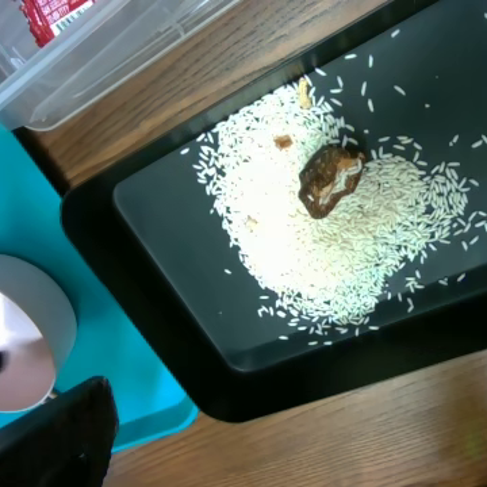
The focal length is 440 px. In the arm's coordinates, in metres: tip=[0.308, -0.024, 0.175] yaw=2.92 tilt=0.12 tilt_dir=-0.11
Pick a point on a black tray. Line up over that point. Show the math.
Black tray: at (144, 232)
Going straight down, the gripper lands at: (342, 180)
Error right in the image ≈ -0.131 m
Error up in the image ≈ -0.048 m
Image right, in the arm's axes = (cos(yaw), sin(yaw)) = (cos(2.92), sin(2.92)) = (-0.976, 0.220)
Image up, in the arm's axes = (-sin(yaw), cos(yaw)) = (-0.220, -0.976)
Move = error right * image right + error up * image up = -0.131 * (-0.976, 0.220) + (-0.048) * (-0.220, -0.976) = (0.138, 0.018) m
New position = tip + move = (0.308, -0.024) + (0.138, 0.018) = (0.446, -0.006) m
Distance to move = sqrt(0.138^2 + 0.018^2) = 0.139 m
Lined up before the move (within 0.02 m)? 0.139 >= 0.02, so no
